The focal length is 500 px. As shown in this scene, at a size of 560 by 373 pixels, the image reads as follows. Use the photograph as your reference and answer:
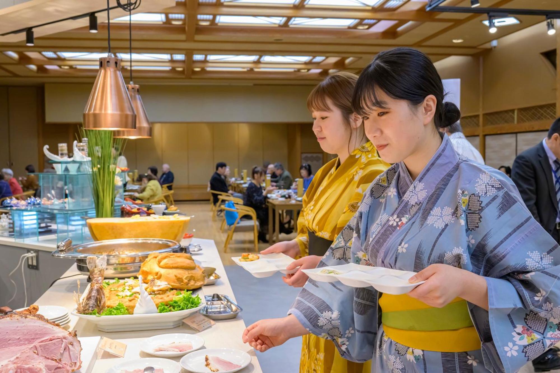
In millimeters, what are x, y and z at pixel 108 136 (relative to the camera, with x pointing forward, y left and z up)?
(3309, 1135, 333)

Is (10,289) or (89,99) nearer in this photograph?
(89,99)

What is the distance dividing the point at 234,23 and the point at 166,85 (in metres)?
5.86

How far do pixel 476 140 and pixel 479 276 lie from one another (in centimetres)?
957

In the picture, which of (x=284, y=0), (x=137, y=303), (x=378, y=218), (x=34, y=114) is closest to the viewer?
(x=378, y=218)

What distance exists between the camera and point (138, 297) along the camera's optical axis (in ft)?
5.63

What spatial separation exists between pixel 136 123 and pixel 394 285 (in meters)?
2.61

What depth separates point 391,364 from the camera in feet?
3.99

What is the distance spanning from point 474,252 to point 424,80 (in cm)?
41

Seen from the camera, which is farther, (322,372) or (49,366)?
(322,372)

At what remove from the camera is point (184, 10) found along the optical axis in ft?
23.4

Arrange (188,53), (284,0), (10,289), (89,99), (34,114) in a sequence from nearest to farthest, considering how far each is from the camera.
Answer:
(89,99) < (10,289) < (284,0) < (188,53) < (34,114)

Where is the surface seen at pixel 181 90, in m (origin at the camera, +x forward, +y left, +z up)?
(13.60, 2.68, 2.60)

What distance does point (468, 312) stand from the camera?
1139 millimetres

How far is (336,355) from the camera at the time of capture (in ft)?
5.34

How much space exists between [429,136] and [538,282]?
15.9 inches

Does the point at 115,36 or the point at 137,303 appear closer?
the point at 137,303

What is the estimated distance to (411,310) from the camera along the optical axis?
3.84 feet

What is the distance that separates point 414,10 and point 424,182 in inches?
270

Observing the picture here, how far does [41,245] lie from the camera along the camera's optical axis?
358 centimetres

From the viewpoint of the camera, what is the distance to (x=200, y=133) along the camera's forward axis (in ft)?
56.3

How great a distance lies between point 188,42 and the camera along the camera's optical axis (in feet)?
29.1

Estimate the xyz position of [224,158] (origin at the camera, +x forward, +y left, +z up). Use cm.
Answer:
(1720, 192, 95)
